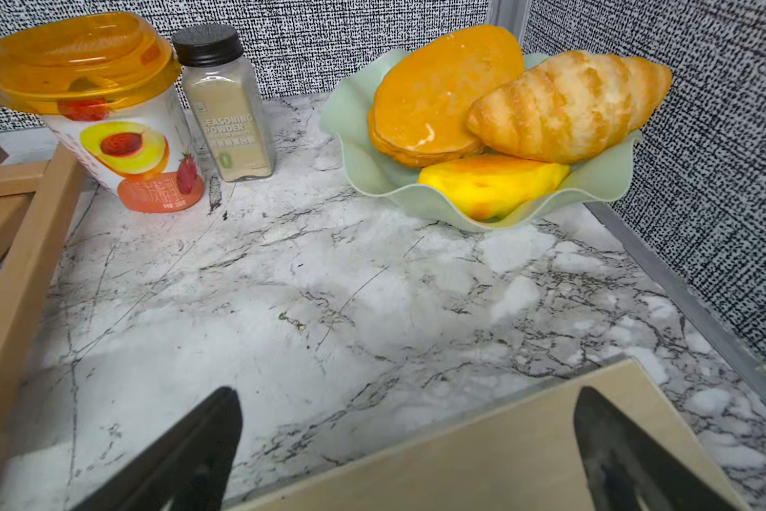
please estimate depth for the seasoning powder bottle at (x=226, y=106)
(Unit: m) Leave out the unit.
0.256
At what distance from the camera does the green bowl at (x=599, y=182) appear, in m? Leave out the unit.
0.219
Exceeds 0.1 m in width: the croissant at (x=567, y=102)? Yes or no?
No
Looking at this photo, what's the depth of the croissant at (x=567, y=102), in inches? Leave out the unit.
8.8
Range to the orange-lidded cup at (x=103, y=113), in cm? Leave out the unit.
20.7
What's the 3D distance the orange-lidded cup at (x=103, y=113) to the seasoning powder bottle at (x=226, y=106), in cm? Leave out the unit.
7.2
